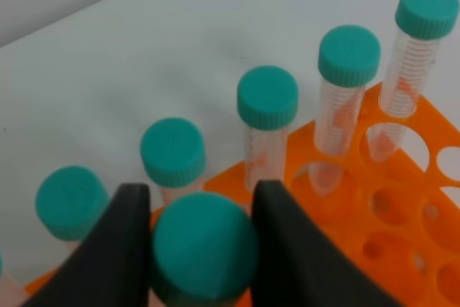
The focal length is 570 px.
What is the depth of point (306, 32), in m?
0.369
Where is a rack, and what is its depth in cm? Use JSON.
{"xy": [408, 232], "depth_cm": 23.2}
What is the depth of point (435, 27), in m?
0.210
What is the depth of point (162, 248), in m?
0.101
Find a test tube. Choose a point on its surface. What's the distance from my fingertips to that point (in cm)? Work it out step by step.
Where the fingertips would meet: at (203, 223), depth ≈ 12.4 cm
Test tube: at (203, 245), depth ≈ 10.2 cm
Forward = object depth − fingertip depth = 10.2 − 12.4 = -2.2 cm
Right of the fingertips ≈ -0.1 cm
Down from the fingertips ≈ -0.1 cm
Distance = √(forward² + right² + down²) = √((-2.2)² + (-0.1)² + (-0.1)²) = 2.2 cm
